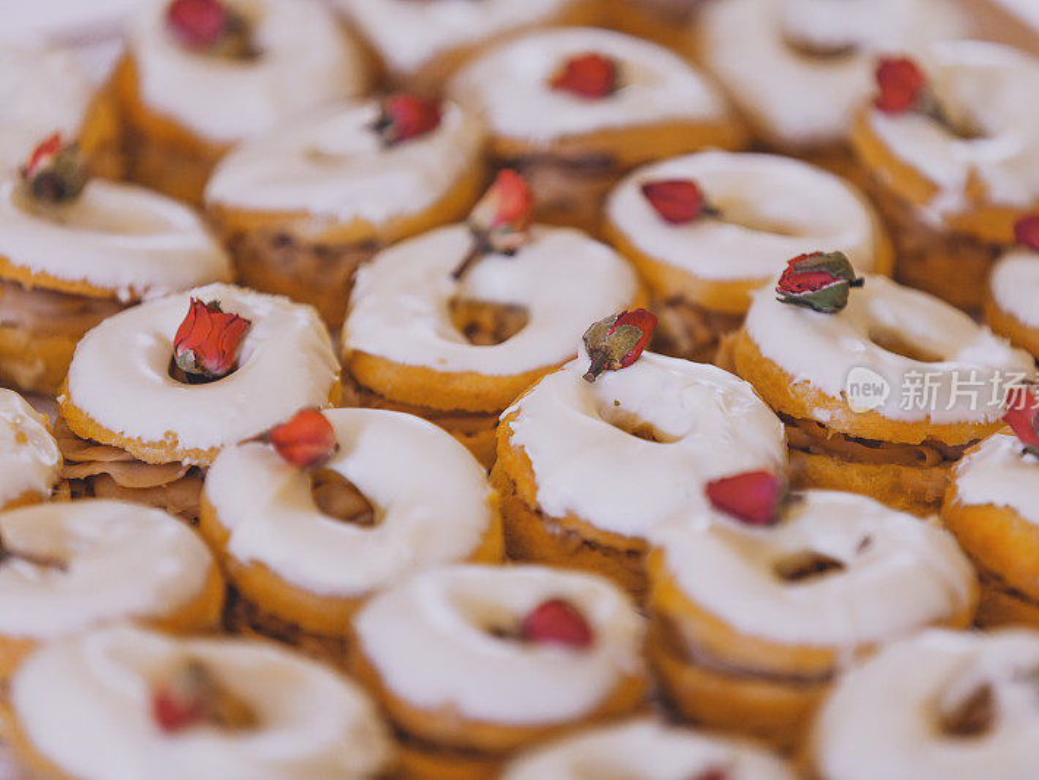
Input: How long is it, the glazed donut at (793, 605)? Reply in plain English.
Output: Measured end to end, the glazed donut at (793, 605) is approximately 7.2 centimetres.
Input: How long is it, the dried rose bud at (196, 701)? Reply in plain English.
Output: Measured end to end, the dried rose bud at (196, 701) is approximately 2.1 centimetres.
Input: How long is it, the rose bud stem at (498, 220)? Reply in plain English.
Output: Measured end to end, the rose bud stem at (498, 220) is approximately 3.5 centimetres.
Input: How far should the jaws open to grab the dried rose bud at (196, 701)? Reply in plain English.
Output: The true width of the dried rose bud at (196, 701) is 1.3 centimetres.
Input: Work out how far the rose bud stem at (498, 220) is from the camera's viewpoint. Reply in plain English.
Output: The camera is separated from the rose bud stem at (498, 220) by 53.1 centimetres.
